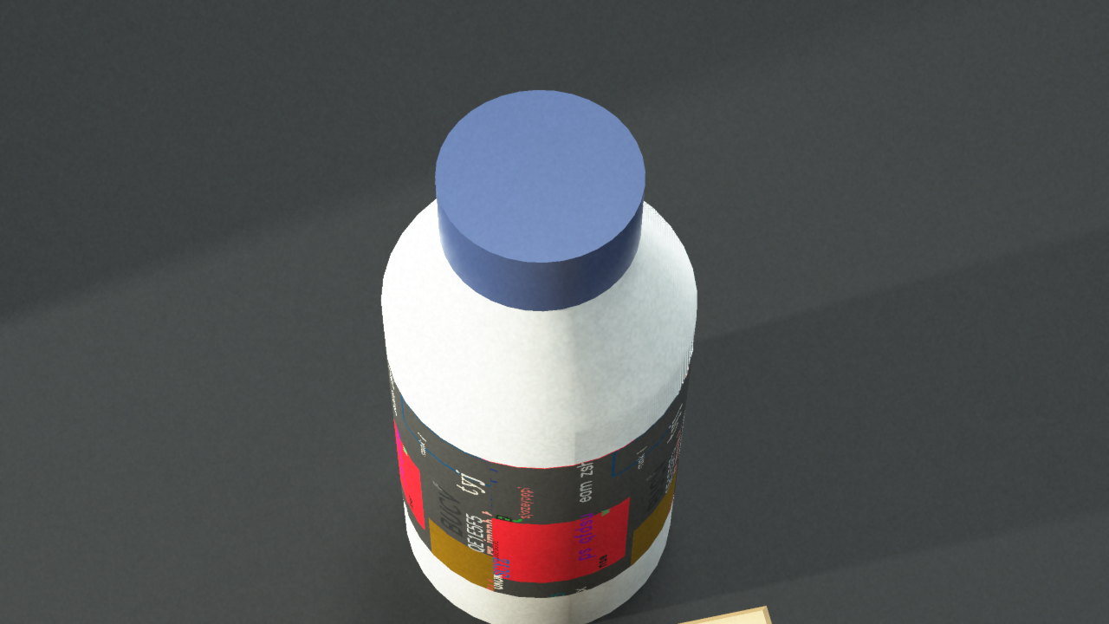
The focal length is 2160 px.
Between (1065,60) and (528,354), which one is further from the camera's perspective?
(1065,60)

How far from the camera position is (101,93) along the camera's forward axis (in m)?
0.448

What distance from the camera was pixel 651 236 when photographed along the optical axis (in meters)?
0.325

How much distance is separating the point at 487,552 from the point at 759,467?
6.6cm

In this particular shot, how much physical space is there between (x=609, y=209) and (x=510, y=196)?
14 mm

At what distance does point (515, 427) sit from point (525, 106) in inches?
1.89

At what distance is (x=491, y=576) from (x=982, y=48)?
0.550ft

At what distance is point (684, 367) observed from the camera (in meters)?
0.336

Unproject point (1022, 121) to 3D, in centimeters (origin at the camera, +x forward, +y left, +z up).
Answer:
(44.7, -9.7, 3.9)

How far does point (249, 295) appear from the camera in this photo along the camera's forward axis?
1.387 feet

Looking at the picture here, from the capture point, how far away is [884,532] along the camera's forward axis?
1.304 ft

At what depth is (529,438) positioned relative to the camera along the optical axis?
1.063 feet

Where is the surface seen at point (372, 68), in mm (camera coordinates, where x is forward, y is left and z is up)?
(452, 38, 51)

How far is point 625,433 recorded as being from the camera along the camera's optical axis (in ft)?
1.085

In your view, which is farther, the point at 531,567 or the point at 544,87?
the point at 544,87

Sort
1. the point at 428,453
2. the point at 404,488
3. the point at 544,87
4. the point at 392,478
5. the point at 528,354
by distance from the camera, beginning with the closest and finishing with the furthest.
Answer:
the point at 528,354 → the point at 428,453 → the point at 404,488 → the point at 392,478 → the point at 544,87

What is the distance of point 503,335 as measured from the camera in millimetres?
315

